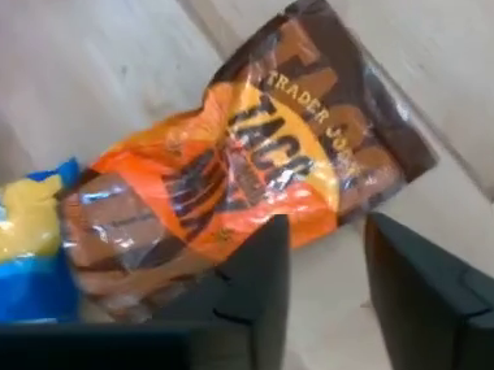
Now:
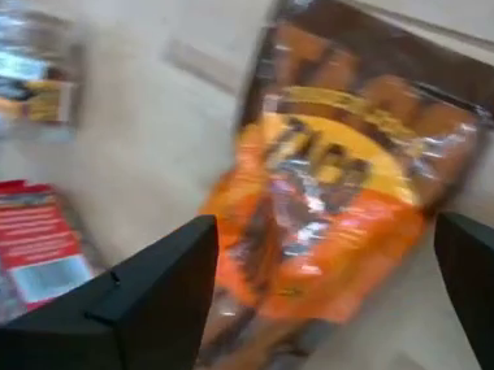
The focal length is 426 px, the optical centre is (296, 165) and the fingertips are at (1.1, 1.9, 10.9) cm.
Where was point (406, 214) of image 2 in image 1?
[327, 214]
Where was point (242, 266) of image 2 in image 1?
[175, 198]
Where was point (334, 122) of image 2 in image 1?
[300, 120]
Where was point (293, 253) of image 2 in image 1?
[233, 208]
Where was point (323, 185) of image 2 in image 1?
[272, 164]
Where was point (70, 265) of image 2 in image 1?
out of view
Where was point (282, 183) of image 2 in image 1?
[241, 148]
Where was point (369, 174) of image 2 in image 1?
[311, 172]
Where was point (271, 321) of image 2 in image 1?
[196, 253]
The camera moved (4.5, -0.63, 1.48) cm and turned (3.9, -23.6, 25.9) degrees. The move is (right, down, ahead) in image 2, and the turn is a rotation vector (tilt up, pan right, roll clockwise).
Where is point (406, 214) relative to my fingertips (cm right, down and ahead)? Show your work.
In image 1: (327, 214)
Lens distortion: small
Without the rotation = (327, 214) rotated by (-3.9, 23.6, -25.9) degrees = (545, 187)
Shift in x = 545 - 406 = 139 px
Pixels from centre = 545 - 296 = 249 px
Depth = (focal length * move right - pixels from centre * move ahead) / shift = (426 * 4.5 - 249 * 1.48) / 139 = (1917 - 368.52) / 139 = 1548.48 / 139 = 11.1 cm
Right of the camera = (x - centre x) * depth / focal length = (406 - 296) * 11.1 / 426 = 2.9 cm
Down from the camera = (y - centre y) * depth / focal length = (214 - 165) * 11.1 / 426 = 1.3 cm
From the fingertips = (right, down, depth) - fingertips = (2.9, 1.3, 11.1) - (1.1, 1.9, 10.9) = (1.8, -0.6, 0.2) cm
Is that point where the fingertips would close? yes
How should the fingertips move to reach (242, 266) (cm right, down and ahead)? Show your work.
In image 1: (175, 198)
Lens distortion: small
Without the rotation = (175, 198) rotated by (-3.9, 23.6, -25.9) degrees = (381, 236)
Shift in x = 381 - 242 = 139 px
Pixels from centre = 381 - 296 = 85 px
Depth = (focal length * move right - pixels from centre * move ahead) / shift = (426 * 4.5 - 85 * 1.48) / 139 = (1917 - 125.8) / 139 = 1791.2 / 139 = 12.9 cm
Right of the camera = (x - centre x) * depth / focal length = (242 - 296) * 12.9 / 426 = -1.6 cm
Down from the camera = (y - centre y) * depth / focal length = (266 - 165) * 12.9 / 426 = 3.1 cm
From the fingertips = (right, down, depth) - fingertips = (-1.6, 3.1, 12.9) - (1.1, 1.9, 10.9) = (-2.7, 1.2, 2.0) cm
Is that point where the fingertips would close? no
